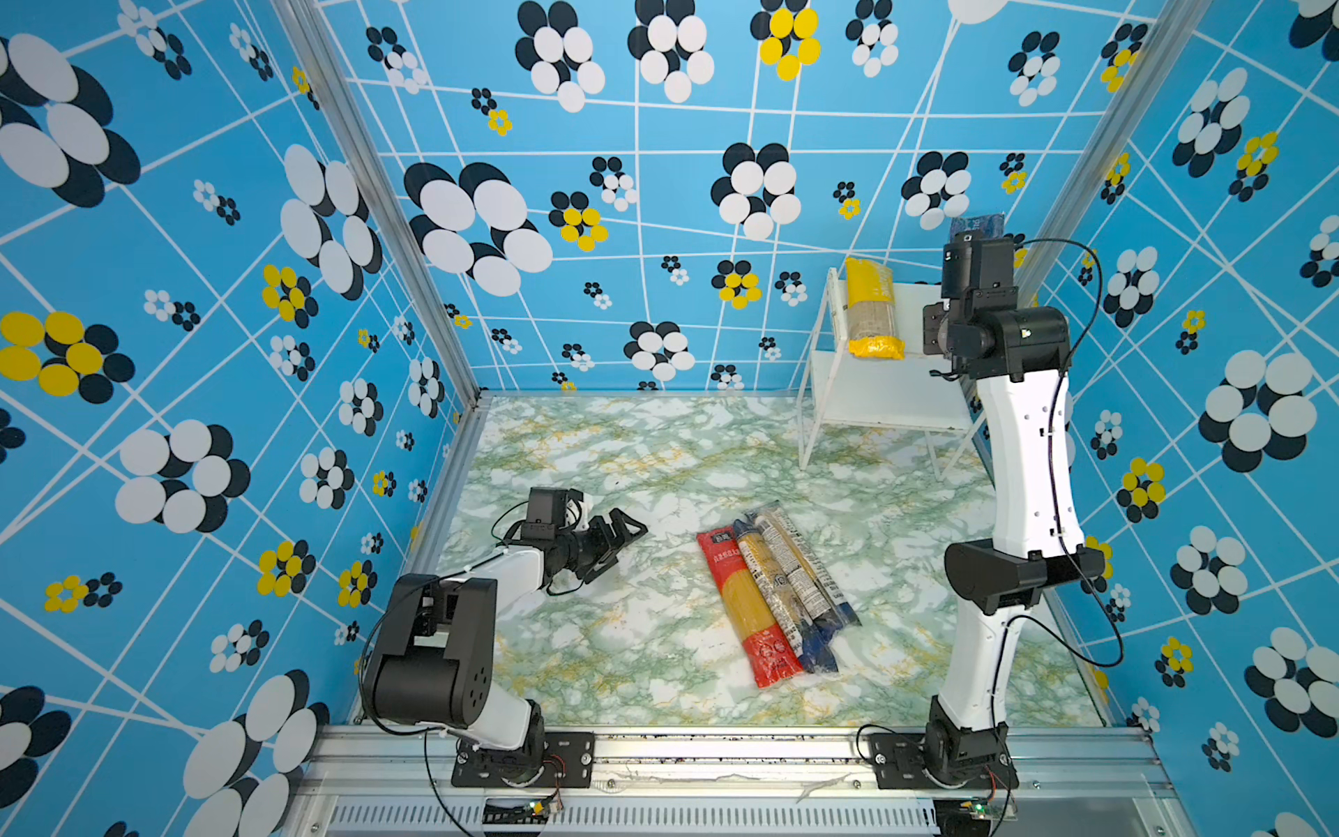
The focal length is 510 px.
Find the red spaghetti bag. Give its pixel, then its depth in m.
(763, 642), 0.825 m
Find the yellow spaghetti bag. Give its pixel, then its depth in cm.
(872, 332), 80.0 cm
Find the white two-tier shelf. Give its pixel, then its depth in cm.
(888, 395), 104.3 cm
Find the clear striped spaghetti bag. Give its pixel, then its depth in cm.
(814, 590), 88.6 cm
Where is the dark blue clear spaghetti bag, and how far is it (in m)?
(800, 626), 0.832 m
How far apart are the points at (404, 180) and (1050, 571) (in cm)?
110.5
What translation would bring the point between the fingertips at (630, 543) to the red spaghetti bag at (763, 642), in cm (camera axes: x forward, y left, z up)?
-10.2, -22.4, -14.0
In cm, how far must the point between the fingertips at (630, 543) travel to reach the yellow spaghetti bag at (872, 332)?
54.2
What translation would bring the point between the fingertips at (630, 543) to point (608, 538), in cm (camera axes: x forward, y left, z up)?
-9.4, 2.6, 2.7
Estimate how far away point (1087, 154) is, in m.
0.836
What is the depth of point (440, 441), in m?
1.151
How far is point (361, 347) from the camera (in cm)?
86.9
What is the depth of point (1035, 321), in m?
0.485
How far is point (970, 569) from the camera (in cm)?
55.3
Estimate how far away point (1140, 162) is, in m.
0.774
